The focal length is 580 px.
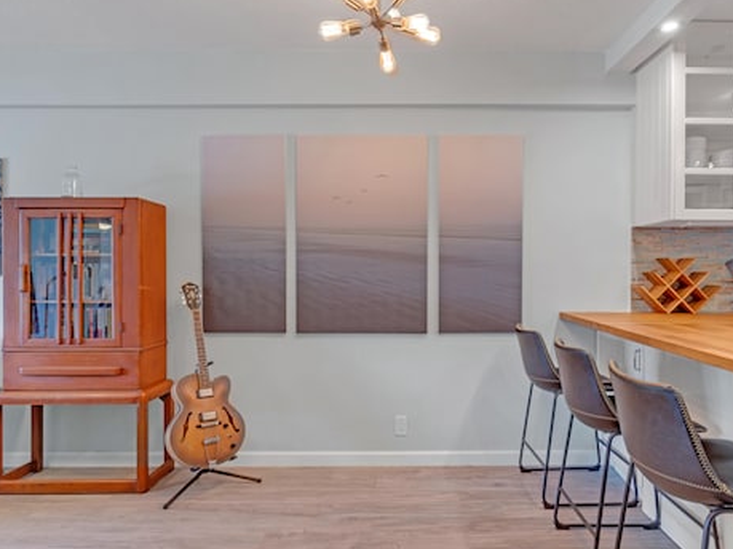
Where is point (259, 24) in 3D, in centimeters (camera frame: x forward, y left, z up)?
(303, 54, 129)

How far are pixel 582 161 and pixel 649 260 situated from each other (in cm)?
71

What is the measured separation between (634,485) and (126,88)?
355 cm

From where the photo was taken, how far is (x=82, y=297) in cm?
309

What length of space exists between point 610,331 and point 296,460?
6.33 ft

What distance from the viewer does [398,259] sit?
11.1ft

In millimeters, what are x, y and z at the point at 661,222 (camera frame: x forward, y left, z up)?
(3023, -1598, 281)

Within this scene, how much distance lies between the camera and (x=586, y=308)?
3.36m

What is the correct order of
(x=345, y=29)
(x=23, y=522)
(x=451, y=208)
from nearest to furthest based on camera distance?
(x=345, y=29) < (x=23, y=522) < (x=451, y=208)

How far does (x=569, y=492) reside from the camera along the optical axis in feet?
9.52

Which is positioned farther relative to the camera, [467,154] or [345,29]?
[467,154]

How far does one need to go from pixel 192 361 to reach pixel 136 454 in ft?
1.91

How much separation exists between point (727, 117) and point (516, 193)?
3.72 feet

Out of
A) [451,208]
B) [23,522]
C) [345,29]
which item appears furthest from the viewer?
[451,208]

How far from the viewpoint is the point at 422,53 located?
330cm

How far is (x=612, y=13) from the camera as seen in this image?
2770 mm

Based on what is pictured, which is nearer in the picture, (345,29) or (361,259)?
(345,29)

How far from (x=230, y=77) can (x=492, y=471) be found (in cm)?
271

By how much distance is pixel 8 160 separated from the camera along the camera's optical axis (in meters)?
3.53

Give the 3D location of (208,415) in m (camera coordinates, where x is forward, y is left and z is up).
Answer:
(2.99, 0.80, -0.72)

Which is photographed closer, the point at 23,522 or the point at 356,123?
the point at 23,522

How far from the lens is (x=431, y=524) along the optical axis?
2.58 m

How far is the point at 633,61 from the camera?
10.1 feet
